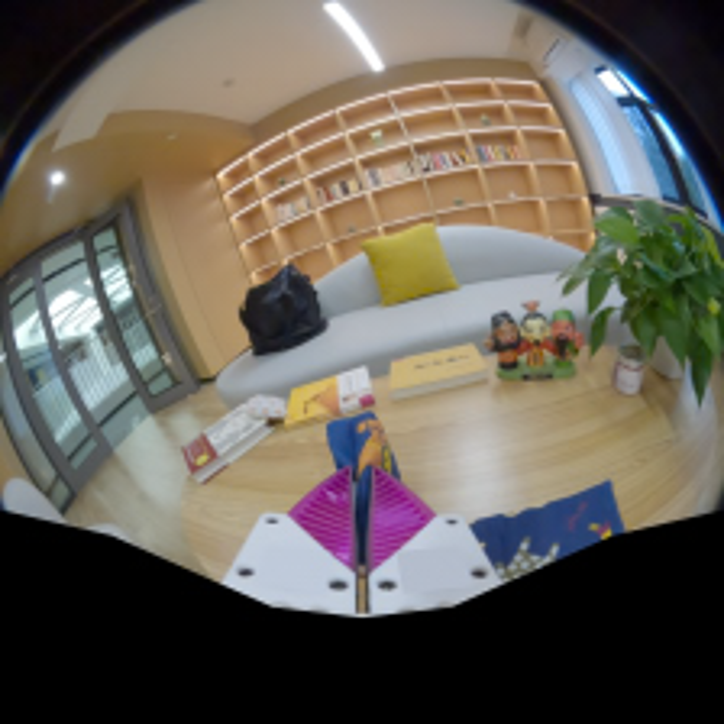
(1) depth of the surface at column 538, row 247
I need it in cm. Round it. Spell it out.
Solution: one hundred twenty-two centimetres
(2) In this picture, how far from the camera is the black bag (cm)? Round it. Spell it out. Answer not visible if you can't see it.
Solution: one hundred eighteen centimetres
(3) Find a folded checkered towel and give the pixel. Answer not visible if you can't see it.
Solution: not visible
